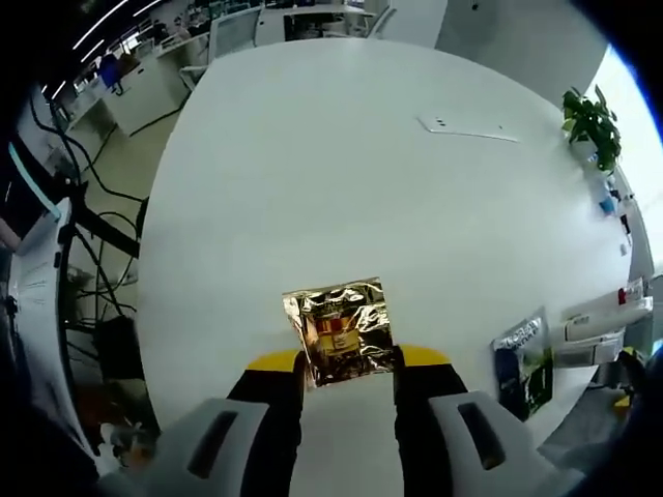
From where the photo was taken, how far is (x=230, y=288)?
0.646 ft

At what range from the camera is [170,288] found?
193mm

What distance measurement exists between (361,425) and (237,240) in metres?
0.222

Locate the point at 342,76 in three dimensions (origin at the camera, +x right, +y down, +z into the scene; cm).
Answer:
(1.4, -36.1, 35.5)

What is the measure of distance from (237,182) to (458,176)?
0.292m

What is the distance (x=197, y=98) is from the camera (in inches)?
13.26

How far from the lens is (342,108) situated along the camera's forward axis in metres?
0.303

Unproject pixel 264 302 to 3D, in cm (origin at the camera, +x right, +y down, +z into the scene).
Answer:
(-6.6, 5.1, 19.3)

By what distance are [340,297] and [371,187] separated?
0.155 metres

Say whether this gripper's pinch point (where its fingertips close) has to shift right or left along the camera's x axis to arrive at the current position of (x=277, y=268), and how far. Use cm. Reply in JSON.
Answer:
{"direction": "left", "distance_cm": 5.4}

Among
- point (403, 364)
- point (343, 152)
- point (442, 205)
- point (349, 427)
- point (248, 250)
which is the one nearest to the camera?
point (403, 364)

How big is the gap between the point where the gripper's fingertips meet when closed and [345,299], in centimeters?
2.2

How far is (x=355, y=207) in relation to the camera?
23.3 cm

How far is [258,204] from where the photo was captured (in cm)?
23.1

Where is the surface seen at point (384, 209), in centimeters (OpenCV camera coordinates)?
(5.4, -4.2, 23.3)

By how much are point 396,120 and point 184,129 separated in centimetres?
37.7

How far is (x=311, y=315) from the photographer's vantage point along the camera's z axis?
0.407 ft

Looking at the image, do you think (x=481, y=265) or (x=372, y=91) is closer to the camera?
(x=481, y=265)

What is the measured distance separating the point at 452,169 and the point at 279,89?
1.114 ft

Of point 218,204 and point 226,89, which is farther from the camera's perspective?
point 226,89

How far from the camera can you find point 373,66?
0.387m

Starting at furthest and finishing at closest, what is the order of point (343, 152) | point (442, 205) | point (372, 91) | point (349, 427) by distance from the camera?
point (372, 91), point (343, 152), point (442, 205), point (349, 427)

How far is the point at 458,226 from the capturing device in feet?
0.752

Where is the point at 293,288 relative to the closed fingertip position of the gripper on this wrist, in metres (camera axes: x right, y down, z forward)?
(-0.037, -0.013, 0.075)

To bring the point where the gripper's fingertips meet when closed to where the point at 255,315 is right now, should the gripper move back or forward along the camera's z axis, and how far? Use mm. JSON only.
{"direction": "forward", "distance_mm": 64}

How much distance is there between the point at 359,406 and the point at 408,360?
122mm

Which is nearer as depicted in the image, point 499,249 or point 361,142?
point 499,249
